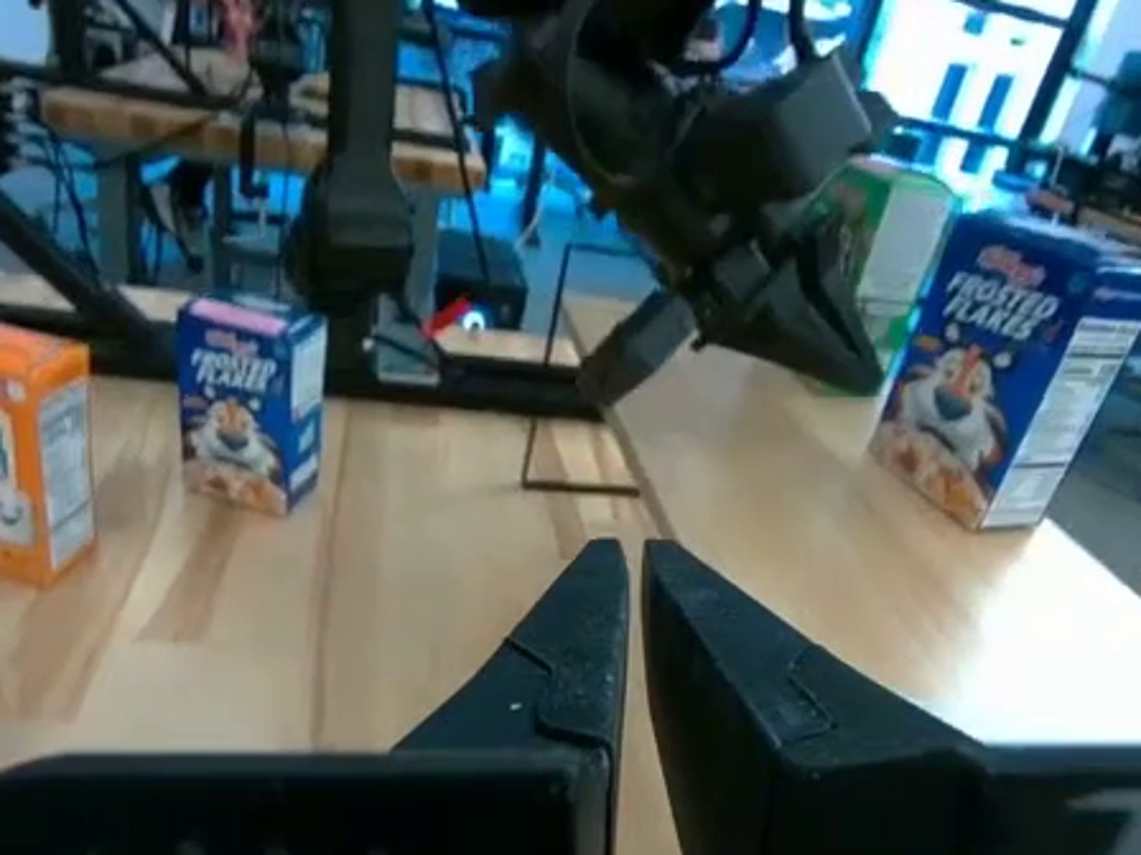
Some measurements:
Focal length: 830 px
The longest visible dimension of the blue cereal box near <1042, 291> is 125 mm.
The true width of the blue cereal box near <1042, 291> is 84 mm.
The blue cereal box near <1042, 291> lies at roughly 325 mm from the camera.
